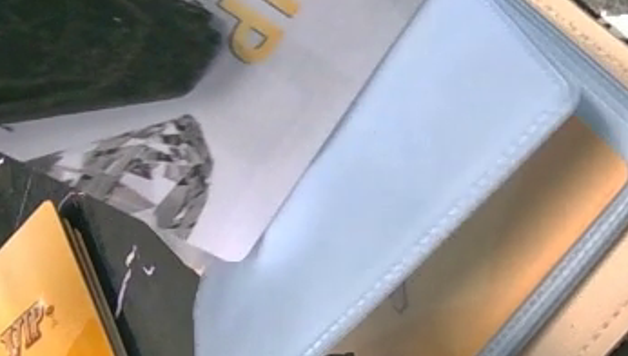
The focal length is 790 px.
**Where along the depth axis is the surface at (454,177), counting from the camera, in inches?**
5.5in

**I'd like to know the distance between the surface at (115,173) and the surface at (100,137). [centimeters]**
0.8cm

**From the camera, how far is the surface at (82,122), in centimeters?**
14.7cm

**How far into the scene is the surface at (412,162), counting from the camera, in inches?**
5.8in

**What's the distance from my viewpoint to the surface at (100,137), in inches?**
5.9in

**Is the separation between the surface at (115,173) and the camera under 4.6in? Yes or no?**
no

